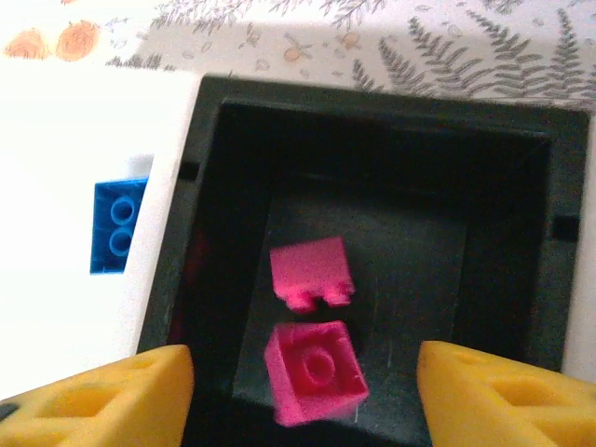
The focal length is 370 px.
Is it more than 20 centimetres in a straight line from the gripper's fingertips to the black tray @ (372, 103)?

no

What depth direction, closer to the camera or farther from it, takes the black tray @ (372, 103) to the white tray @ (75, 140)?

farther

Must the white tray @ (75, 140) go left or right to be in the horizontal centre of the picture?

right

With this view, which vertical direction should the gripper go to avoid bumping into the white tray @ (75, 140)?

down

